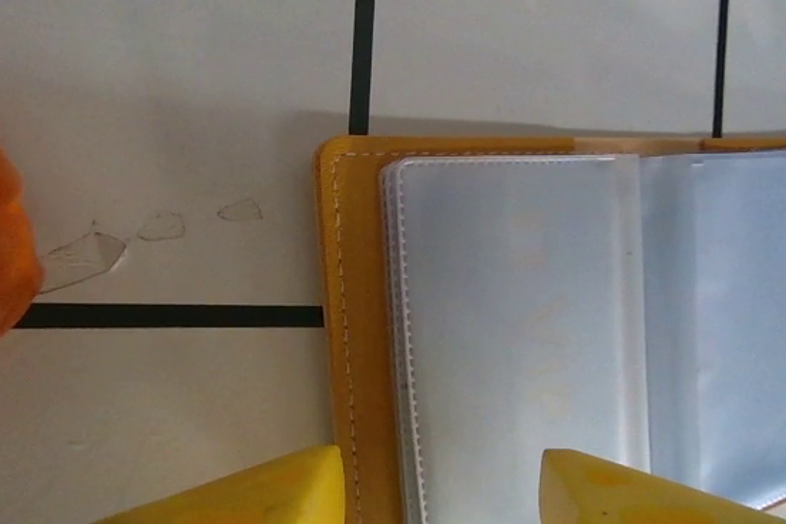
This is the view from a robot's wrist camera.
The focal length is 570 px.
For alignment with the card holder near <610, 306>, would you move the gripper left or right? Right.
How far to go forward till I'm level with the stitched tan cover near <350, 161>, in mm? 32 mm.
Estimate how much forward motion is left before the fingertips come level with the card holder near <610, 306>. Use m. 0.040 m.
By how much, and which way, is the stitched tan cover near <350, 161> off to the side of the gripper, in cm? 1.6 cm left.
